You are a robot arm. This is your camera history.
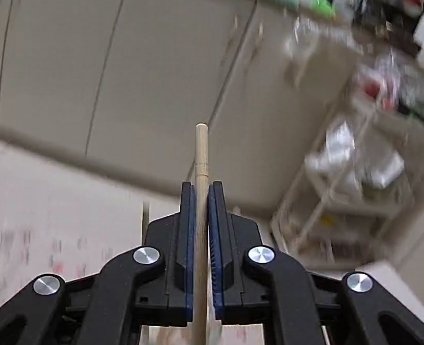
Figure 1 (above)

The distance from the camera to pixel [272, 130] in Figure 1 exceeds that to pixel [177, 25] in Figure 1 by 19 cm.
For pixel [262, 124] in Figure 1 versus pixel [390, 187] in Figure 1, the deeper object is pixel [262, 124] in Figure 1.
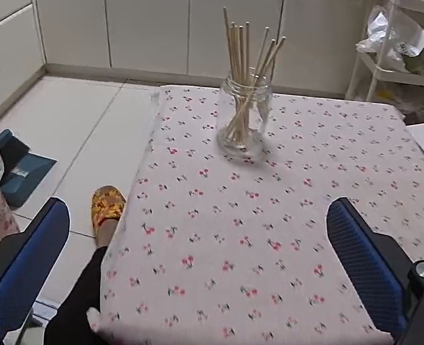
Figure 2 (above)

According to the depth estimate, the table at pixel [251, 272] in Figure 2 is 38 cm from the camera.
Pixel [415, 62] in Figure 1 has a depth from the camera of 95 cm.
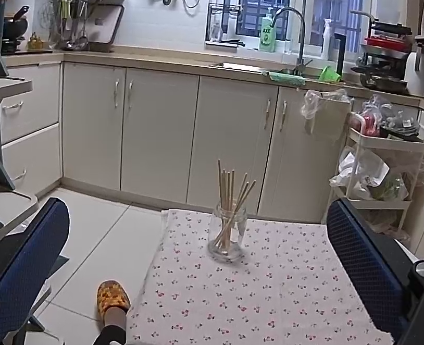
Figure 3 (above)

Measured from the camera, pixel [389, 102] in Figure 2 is 114 cm away.
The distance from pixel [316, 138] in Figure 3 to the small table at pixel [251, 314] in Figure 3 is 108 cm.
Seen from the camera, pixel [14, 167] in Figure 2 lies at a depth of 88 cm.
